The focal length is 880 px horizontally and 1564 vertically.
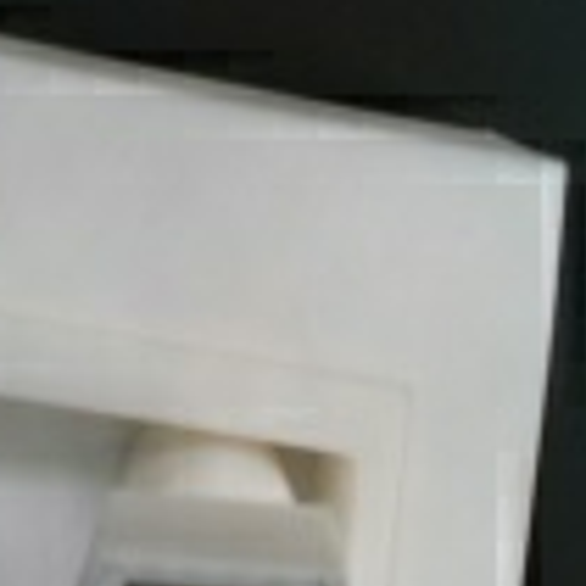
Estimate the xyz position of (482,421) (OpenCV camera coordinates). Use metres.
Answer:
(0.027, 0.011, 0.132)

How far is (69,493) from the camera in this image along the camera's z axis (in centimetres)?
14.7

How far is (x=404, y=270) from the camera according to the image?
12.8cm

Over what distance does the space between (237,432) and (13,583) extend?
0.160ft

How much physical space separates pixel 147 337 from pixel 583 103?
0.083 m

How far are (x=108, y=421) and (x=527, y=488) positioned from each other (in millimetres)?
67

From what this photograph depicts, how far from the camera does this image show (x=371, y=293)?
127mm

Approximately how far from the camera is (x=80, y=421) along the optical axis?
5.75 inches

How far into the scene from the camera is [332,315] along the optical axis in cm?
12.6

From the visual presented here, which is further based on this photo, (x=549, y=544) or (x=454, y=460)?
(x=549, y=544)

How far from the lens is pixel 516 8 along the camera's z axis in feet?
0.513

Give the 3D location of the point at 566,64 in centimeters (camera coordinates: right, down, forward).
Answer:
(4.6, -2.2, 15.9)

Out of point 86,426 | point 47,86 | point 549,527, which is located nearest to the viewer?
point 47,86

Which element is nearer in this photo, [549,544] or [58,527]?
[58,527]

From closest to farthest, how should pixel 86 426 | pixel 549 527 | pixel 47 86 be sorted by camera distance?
pixel 47 86 → pixel 86 426 → pixel 549 527

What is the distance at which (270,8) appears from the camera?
0.148 m

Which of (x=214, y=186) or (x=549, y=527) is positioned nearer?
(x=214, y=186)

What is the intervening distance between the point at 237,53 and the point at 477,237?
0.144ft

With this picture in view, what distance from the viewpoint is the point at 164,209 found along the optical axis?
0.393ft

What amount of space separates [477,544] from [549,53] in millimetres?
53

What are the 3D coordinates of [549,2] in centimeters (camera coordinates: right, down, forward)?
(4.3, -2.7, 15.7)

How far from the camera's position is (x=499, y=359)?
0.132 m

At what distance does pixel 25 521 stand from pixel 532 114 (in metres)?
0.096
